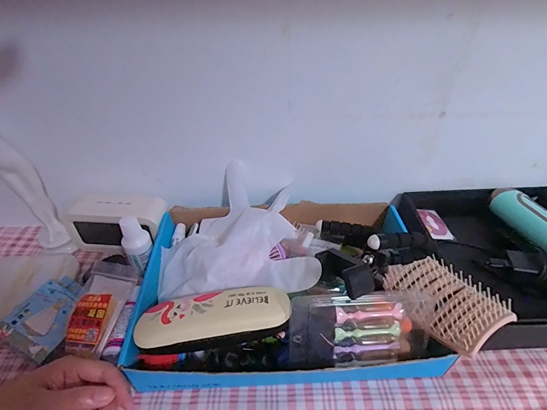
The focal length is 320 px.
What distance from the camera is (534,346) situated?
366 millimetres

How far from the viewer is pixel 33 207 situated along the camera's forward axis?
44.3cm

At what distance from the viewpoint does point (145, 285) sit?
0.365m

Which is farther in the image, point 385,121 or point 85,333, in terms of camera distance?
point 385,121

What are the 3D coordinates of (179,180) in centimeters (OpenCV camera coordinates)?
(-13.6, -3.6, 46.5)

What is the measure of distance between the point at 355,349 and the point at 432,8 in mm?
359

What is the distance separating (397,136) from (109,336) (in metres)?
0.422

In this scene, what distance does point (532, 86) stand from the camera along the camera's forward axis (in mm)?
396

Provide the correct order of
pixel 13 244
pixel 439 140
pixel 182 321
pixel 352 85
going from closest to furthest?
pixel 182 321 < pixel 352 85 < pixel 439 140 < pixel 13 244

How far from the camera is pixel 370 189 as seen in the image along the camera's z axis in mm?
494

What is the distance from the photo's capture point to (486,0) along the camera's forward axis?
333 millimetres

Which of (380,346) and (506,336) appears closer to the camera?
(380,346)

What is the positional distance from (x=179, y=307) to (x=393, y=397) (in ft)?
0.772

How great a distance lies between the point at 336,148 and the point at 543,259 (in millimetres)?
274

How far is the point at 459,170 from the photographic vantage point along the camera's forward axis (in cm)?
47.2

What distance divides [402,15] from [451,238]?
0.294m

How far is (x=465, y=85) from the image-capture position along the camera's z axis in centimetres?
38.7

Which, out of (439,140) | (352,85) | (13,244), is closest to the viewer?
(352,85)

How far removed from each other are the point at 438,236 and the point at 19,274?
569 mm

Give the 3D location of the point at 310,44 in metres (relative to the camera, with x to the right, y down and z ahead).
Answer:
(0.041, -0.178, 0.357)

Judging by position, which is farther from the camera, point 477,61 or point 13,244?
point 13,244

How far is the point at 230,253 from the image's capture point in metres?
0.378

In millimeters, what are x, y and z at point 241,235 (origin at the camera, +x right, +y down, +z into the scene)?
(-38, 36, 384)
